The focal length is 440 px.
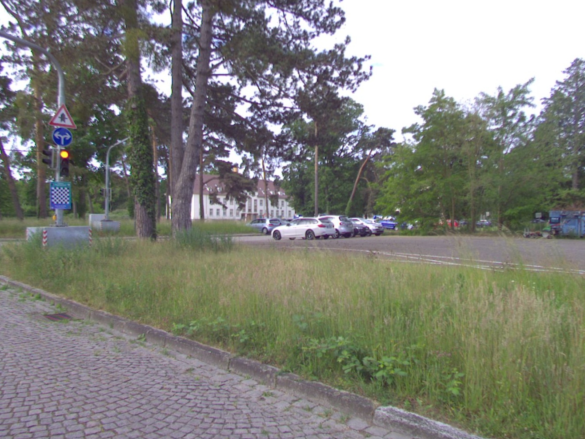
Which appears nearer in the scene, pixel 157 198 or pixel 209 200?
pixel 157 198

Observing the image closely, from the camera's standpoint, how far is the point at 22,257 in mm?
10979

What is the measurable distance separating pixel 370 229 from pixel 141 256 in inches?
951

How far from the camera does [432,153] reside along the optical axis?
3074 cm

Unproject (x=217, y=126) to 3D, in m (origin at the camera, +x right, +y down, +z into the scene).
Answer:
(-3.70, -4.48, 21.78)

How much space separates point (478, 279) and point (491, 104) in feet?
86.1

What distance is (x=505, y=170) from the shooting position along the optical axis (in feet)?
95.0

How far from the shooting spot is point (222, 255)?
11.9 meters

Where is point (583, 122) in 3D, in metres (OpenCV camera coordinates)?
(51.59, -16.73, 78.33)

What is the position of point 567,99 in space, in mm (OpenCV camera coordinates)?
(48078, -20398, 76957)

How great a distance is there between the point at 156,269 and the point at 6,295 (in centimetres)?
285

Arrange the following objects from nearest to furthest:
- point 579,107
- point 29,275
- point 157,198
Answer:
1. point 29,275
2. point 157,198
3. point 579,107

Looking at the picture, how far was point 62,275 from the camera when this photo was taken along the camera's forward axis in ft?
30.7

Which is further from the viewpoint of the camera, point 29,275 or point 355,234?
point 355,234

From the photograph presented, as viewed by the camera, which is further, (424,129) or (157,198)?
(424,129)

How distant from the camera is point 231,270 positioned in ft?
31.3

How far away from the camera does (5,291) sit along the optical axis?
30.9 feet

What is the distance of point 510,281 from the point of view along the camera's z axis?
6846mm

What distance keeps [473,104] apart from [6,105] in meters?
39.2

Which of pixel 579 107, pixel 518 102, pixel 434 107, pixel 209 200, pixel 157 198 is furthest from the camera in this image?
pixel 579 107

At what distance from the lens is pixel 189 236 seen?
14403 mm

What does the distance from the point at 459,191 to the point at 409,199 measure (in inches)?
153

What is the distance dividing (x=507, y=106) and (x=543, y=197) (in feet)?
20.0
